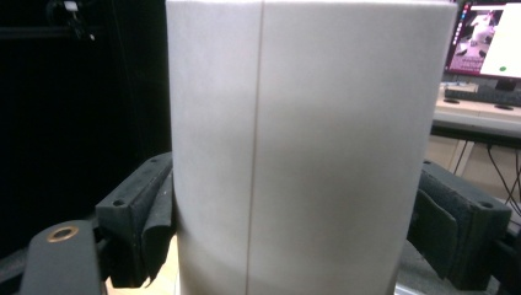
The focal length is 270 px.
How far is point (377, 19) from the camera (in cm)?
4.4
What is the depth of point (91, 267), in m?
0.052
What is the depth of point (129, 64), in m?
1.242
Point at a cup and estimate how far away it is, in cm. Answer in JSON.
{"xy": [307, 148], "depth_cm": 5.0}
